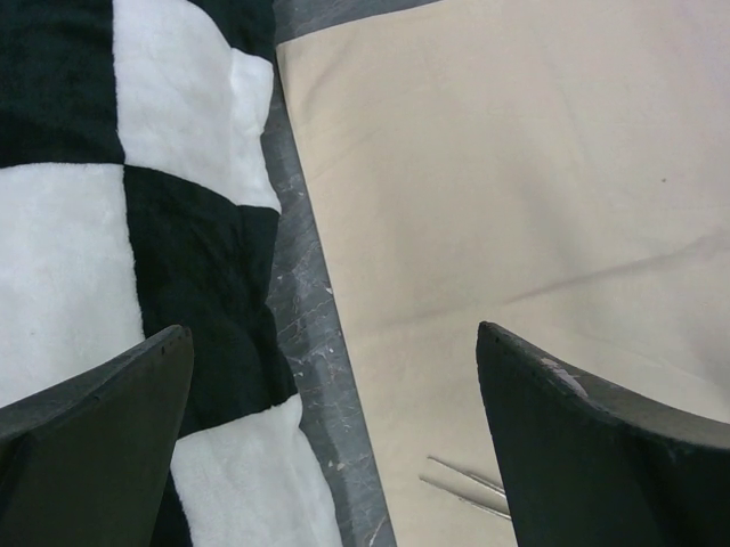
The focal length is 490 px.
[request] Camera-to-point at (x=548, y=508) range? Measure in mm.
[reply] 100
[request] Out of the point at (x=609, y=417) and the point at (x=567, y=233), which is closer in?
[reply] point at (x=609, y=417)
[request] Looking at this photo, what's the depth of the point at (x=445, y=284)? Measure in mm.
[reply] 415
[request] What is the depth value of the point at (x=655, y=318)? Measure in mm.
[reply] 406
[request] I'd like the distance from the camera to the point at (x=301, y=345). Measure in mm.
[reply] 409
[request] Give me the depth of the point at (x=353, y=132). Measure in mm.
[reply] 448
[request] Give an estimate of the distance between the point at (x=655, y=318) and the point at (x=548, y=508). Measure in mm.
[reply] 363
[request] How far is the point at (x=445, y=284) away from the point at (x=353, y=132)? Measure in mm.
[reply] 161
